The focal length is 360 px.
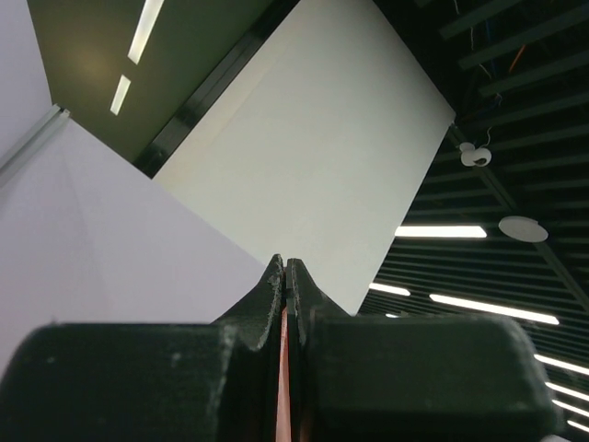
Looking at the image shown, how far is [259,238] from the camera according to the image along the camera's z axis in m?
1.106

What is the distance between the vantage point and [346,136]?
1.272 m

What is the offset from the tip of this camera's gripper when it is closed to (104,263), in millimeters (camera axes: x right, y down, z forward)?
(-424, 73, 654)

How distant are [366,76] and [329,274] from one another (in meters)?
0.733

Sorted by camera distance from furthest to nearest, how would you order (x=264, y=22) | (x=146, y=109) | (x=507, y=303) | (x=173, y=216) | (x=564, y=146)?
(x=507, y=303) → (x=564, y=146) → (x=264, y=22) → (x=146, y=109) → (x=173, y=216)

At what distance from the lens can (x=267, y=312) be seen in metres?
0.091

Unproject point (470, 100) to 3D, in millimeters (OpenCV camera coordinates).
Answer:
(774, -539, 1582)

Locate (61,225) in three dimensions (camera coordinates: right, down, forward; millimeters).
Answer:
(-500, 4, 765)

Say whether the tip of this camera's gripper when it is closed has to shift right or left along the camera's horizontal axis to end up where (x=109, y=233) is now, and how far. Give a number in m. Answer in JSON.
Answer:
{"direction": "left", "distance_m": 0.417}

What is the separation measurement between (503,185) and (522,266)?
79.2 cm

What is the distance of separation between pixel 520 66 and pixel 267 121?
1005 mm

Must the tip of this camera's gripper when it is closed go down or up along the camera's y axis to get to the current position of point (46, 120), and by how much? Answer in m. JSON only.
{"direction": "up", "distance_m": 0.226}

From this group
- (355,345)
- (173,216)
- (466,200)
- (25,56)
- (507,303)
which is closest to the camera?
(355,345)

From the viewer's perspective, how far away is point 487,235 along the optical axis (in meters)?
2.271

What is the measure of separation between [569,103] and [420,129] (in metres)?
0.510

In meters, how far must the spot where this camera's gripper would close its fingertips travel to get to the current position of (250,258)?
0.834

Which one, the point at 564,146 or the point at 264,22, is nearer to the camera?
the point at 264,22

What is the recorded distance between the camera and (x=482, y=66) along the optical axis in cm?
144.2

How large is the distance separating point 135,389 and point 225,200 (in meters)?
1.039

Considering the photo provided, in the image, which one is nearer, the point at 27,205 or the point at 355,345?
the point at 355,345

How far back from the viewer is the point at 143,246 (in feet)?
2.768

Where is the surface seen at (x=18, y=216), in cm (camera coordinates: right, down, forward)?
(-56.3, -1.3, 72.8)

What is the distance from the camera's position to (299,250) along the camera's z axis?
1176 mm

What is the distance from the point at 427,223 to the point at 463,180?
0.624 m

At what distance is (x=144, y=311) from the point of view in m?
0.841

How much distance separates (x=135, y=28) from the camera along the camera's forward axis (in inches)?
37.80

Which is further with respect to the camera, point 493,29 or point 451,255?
point 451,255
